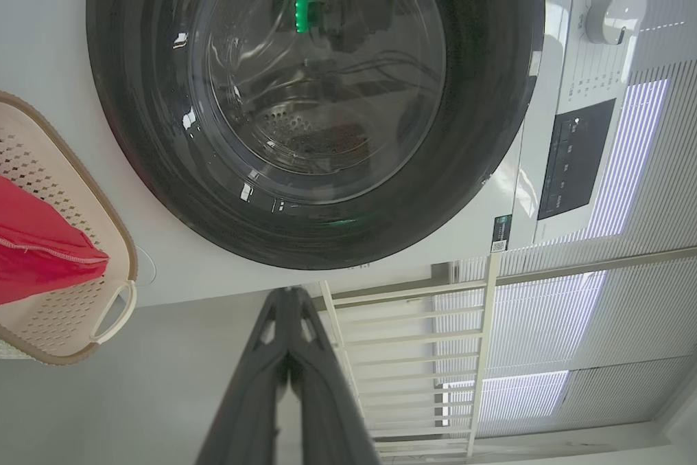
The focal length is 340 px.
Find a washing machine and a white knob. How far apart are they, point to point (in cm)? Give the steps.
Washing machine: pixel (333, 139), depth ≈ 47.2 cm
White knob: pixel (614, 18), depth ≈ 34.6 cm
Difference in the image plane ≈ 31.5 cm
Depth difference = 47.2 - 34.6 = 12.6 cm
Straight-line distance = sqrt(difference in the image plane^2 + depth difference^2) = sqrt(31.5^2 + 12.6^2) = 33.9 cm
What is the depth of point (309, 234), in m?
0.494
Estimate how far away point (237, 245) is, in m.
0.504
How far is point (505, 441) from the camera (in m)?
2.764
